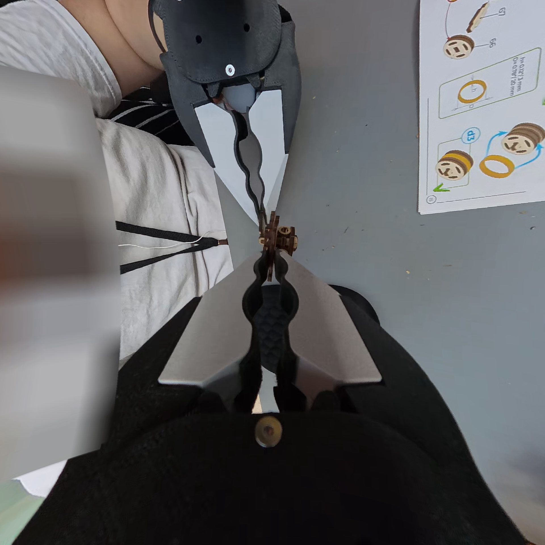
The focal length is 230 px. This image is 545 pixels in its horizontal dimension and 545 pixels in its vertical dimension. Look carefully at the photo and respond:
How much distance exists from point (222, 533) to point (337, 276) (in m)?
0.227

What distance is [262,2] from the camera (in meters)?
0.132

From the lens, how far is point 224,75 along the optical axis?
0.492 ft

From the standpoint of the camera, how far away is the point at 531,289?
0.524 feet

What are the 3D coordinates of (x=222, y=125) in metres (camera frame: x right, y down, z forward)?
(-0.037, -0.108, 0.168)

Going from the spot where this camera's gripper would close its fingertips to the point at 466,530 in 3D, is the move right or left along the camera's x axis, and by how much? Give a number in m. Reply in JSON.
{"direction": "right", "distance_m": 0.034}

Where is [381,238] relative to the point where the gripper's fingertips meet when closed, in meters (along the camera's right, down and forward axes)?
(0.103, -0.019, 0.058)

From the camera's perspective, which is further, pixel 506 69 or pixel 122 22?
pixel 122 22

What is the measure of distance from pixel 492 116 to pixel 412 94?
0.056 meters

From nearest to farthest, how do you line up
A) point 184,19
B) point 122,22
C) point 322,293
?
point 322,293 < point 184,19 < point 122,22

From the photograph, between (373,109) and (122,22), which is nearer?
(373,109)

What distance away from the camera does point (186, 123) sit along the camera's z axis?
16.8cm

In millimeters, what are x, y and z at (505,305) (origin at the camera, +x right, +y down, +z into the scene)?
(173, 25, 170)

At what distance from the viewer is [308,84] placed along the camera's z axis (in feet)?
0.719

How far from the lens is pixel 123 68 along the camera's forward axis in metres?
0.332

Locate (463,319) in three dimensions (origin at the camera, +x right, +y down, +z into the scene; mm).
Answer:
(157, 39, 188)

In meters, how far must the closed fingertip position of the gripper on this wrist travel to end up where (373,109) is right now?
0.156

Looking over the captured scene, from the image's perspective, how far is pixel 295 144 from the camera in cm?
24.2

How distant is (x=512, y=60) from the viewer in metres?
0.141

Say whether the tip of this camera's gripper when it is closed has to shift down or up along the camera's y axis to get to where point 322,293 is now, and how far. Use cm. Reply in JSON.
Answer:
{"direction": "down", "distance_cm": 2.2}

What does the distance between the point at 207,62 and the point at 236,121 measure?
3.5cm

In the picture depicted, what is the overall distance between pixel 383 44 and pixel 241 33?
117 mm

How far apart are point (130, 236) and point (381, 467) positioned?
1.188 ft

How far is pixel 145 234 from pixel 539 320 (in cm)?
40.9

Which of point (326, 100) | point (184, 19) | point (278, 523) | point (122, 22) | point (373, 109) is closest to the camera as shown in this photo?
point (278, 523)

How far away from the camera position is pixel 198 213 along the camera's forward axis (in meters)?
0.378

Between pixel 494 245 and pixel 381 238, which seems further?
pixel 381 238
